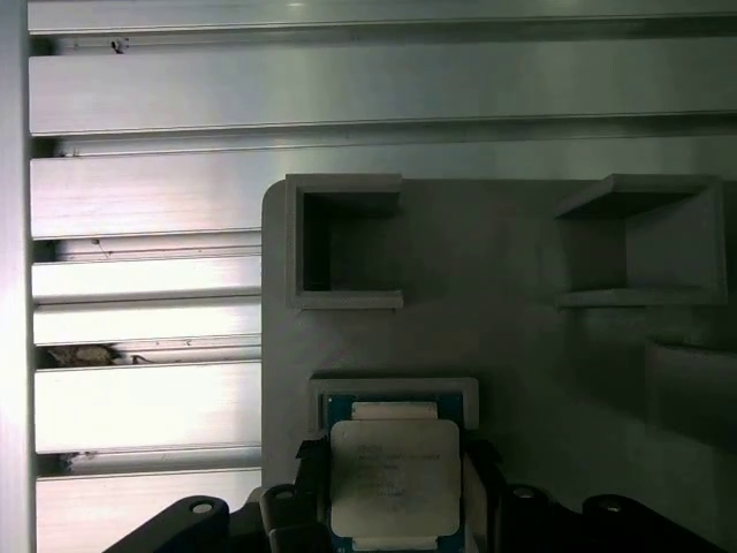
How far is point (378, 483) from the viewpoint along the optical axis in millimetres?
144

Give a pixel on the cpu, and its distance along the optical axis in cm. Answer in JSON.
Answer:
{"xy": [394, 475], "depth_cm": 14.4}

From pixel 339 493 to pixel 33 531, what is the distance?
0.119 m

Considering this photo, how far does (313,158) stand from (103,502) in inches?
5.94

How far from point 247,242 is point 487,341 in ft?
0.318

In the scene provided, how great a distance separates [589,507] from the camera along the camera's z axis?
10.4cm

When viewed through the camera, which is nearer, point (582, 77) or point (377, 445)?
point (377, 445)

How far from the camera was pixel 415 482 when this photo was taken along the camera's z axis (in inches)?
5.68

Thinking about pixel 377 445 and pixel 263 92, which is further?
pixel 263 92

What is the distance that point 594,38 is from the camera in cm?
18.0

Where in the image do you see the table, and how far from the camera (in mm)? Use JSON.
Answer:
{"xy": [151, 173], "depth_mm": 172}

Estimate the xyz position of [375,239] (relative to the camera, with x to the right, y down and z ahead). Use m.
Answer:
(0.003, -0.016, 0.167)

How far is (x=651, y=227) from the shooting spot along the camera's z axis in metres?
0.153

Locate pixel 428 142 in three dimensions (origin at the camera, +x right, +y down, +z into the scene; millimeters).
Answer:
(23, -54, 176)

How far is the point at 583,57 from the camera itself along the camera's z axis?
17.7cm

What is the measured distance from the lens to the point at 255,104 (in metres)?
0.174

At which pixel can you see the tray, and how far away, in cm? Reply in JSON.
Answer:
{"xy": [518, 347], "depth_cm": 16.6}

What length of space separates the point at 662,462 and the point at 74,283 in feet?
0.753

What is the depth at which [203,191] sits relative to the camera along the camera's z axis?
0.172 meters
